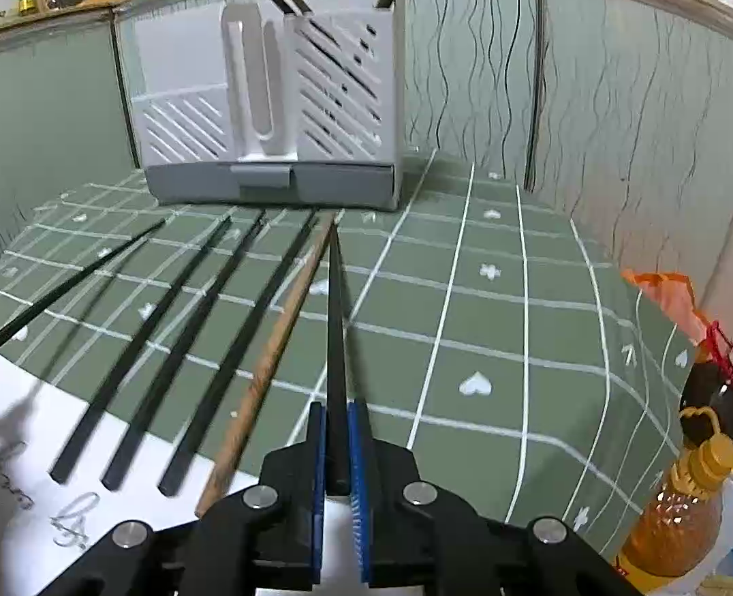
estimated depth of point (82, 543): 0.114 m
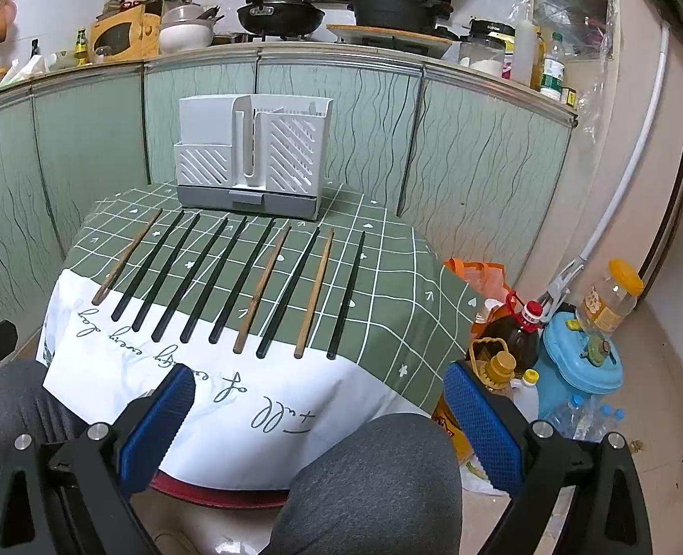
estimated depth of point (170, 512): 0.440 m
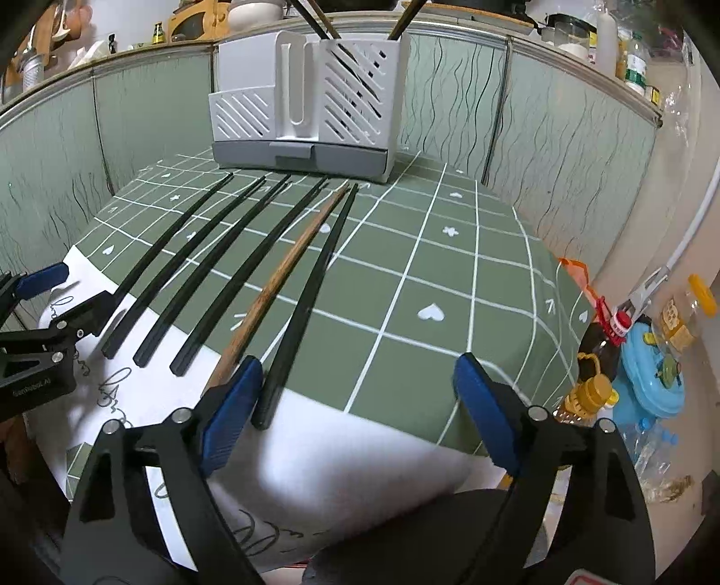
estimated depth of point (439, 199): 0.280 m
